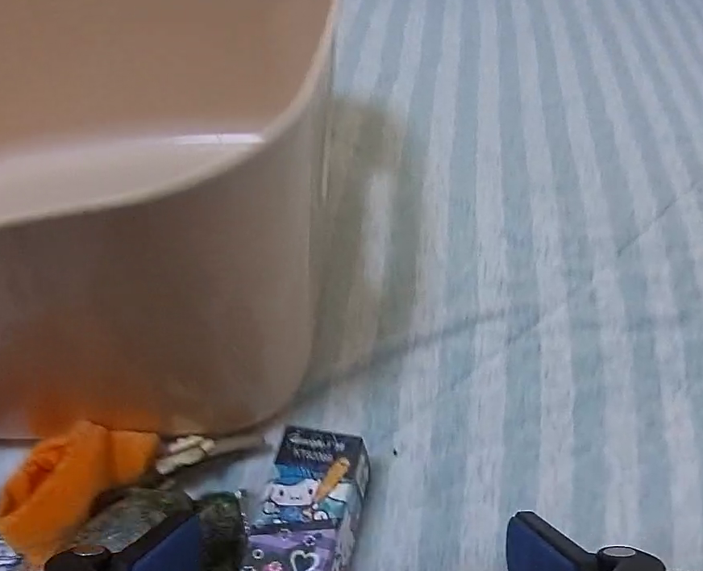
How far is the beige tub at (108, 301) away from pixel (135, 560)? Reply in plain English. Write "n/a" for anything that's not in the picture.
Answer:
The estimated distance from pixel (135, 560) to the beige tub at (108, 301) is 0.060 m.
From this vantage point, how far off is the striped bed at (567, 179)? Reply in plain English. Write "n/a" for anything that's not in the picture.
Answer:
The depth of the striped bed at (567, 179) is 0.271 m.
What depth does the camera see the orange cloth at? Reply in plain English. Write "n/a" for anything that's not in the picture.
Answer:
Relative to the camera, the orange cloth sits at a depth of 0.152 m.
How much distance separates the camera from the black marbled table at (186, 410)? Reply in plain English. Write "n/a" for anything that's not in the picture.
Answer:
n/a
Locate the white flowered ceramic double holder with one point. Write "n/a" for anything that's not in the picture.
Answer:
n/a
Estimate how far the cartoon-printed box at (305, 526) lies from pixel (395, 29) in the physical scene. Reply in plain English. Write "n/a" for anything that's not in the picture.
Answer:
distance from pixel (395, 29) to the cartoon-printed box at (305, 526) is roughly 0.332 m
